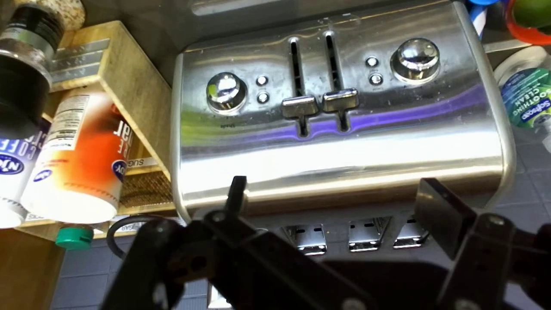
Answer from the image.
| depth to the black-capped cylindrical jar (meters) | 0.248 |
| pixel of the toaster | (340, 159) |
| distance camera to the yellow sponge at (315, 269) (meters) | Not visible. |
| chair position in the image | Not in this picture. |
